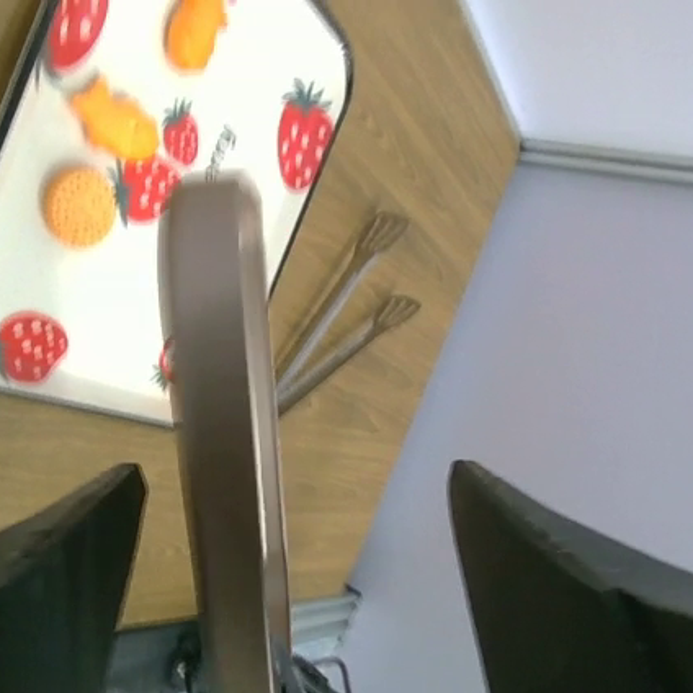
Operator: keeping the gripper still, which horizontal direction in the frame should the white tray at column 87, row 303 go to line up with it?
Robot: right
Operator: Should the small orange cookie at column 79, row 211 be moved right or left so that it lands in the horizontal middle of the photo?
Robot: right
